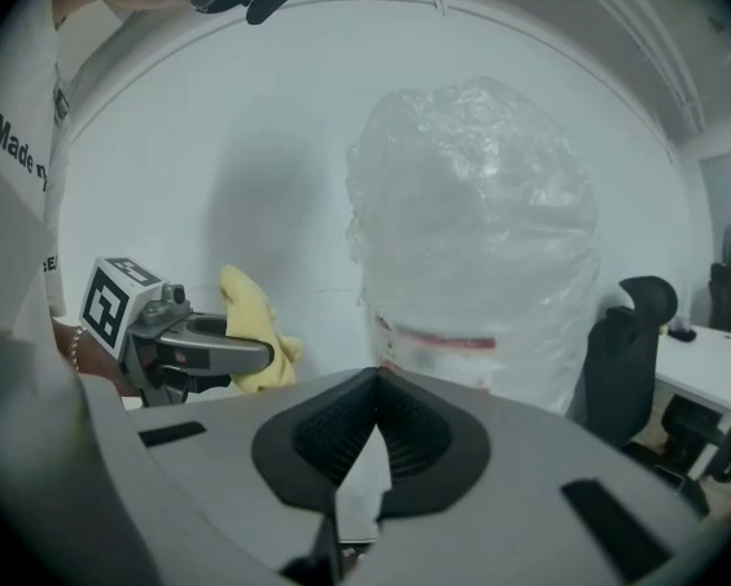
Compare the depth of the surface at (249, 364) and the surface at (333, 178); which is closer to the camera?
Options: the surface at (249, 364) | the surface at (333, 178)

the surface at (249, 364)

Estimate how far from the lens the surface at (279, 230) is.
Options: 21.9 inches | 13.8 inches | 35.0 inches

13.8 inches

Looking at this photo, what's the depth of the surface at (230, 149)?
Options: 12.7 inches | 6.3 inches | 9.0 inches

12.7 inches

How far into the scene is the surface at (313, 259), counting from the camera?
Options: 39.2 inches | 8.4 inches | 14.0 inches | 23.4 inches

14.0 inches

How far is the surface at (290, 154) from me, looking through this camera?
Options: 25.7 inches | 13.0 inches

13.0 inches

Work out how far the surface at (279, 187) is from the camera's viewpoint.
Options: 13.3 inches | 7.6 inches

13.3 inches

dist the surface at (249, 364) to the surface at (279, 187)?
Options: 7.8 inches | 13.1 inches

13.1 inches

